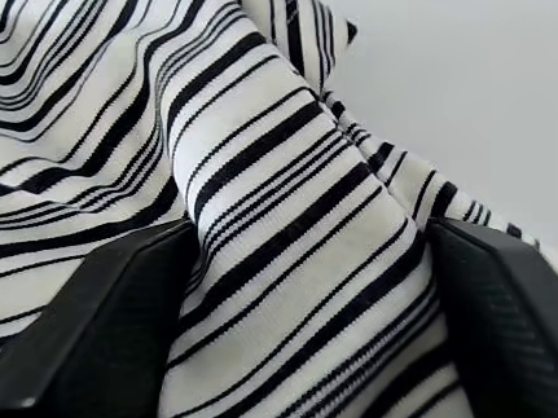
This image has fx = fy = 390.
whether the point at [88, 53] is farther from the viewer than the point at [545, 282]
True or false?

true

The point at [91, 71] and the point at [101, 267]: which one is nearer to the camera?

The point at [101, 267] is closest.

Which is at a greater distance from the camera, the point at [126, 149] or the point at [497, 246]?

The point at [126, 149] is farther.

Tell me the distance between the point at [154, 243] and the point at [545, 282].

Straight line: 67 millimetres.

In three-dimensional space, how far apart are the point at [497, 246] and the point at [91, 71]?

About 123 millimetres.

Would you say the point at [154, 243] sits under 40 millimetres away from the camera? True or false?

false

